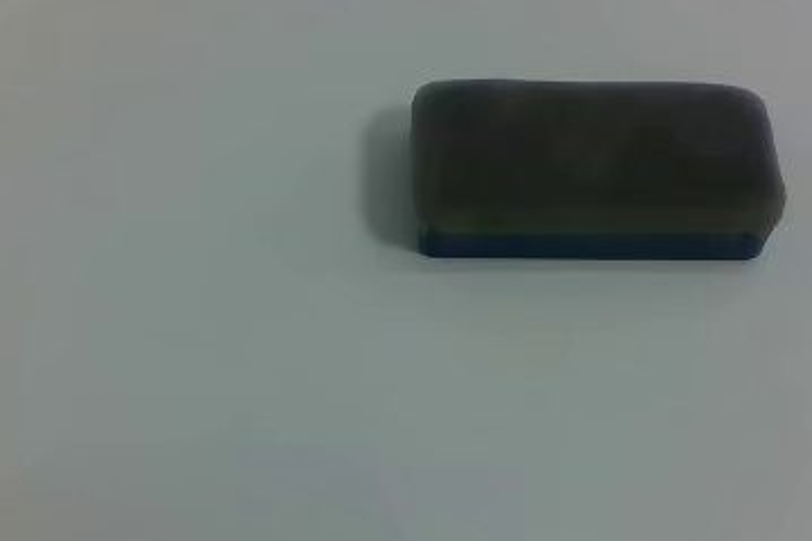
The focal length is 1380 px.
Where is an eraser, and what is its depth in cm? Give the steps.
Position in the image: (528, 170)
Opposite edges: (411, 167), (778, 173)
Size in pixels = sqrt((778 - 411)^2 + (173 - 167)^2) = 367 px
Physical size ≈ 11.1 cm
Distance = focal length * physical size / size in pixels = 1380 * 11.1 / 367 = 41.7 cm
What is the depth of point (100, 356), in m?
0.403
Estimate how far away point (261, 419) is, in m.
0.393
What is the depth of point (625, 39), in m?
0.478
